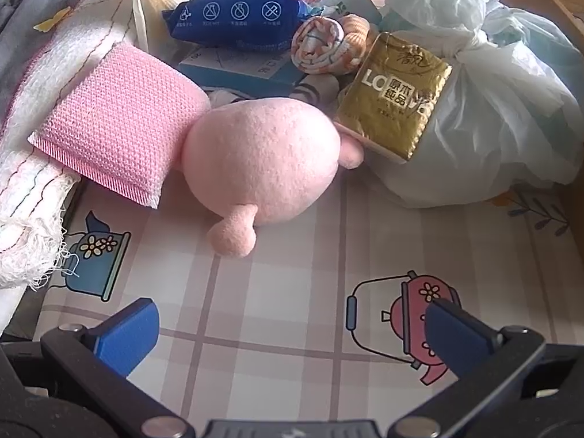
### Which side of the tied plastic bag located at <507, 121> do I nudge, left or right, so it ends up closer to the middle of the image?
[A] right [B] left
[A] right

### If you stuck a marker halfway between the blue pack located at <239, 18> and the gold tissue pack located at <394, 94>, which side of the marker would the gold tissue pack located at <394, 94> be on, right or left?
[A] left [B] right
[B] right

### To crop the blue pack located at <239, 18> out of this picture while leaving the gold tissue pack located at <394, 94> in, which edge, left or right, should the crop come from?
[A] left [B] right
[A] left

